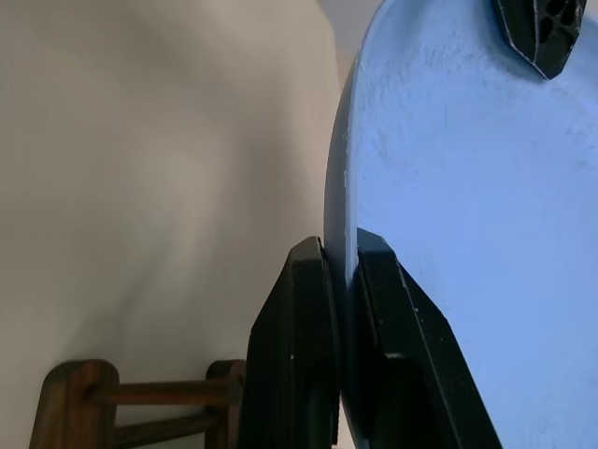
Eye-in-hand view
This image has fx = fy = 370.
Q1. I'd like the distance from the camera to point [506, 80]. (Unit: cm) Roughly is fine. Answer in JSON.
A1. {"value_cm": 14}

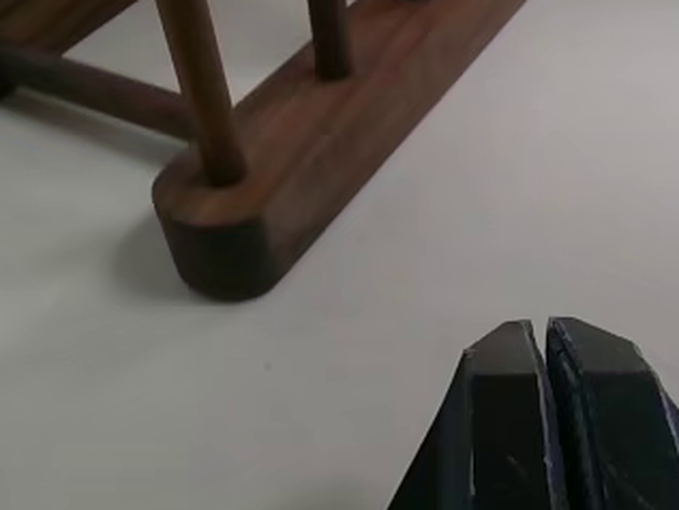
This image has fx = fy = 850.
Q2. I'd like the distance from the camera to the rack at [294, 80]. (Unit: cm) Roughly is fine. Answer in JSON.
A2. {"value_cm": 19}

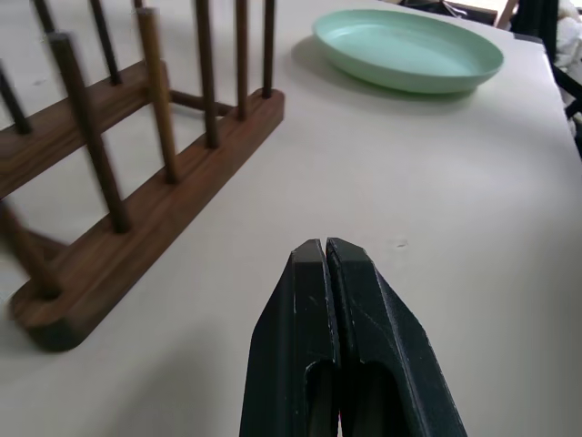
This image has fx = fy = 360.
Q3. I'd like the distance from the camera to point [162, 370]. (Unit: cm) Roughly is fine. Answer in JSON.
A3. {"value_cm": 13}

